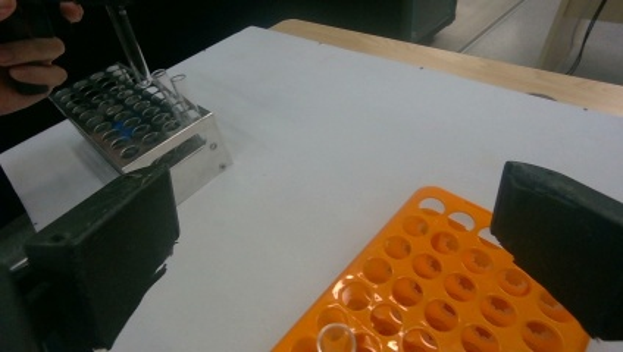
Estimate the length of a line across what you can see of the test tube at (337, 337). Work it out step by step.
True size ≈ 2.1 cm
Opposite edges: (318, 337), (354, 337)
Size in pixels = 354 − 318 = 36 px
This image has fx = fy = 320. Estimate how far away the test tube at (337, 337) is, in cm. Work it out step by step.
Distance from the camera = focal length × true size / size in pixels = 320 × 2.1 / 36 = 18.7 cm
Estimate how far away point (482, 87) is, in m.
0.412
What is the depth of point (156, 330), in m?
0.252
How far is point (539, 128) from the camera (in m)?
0.345
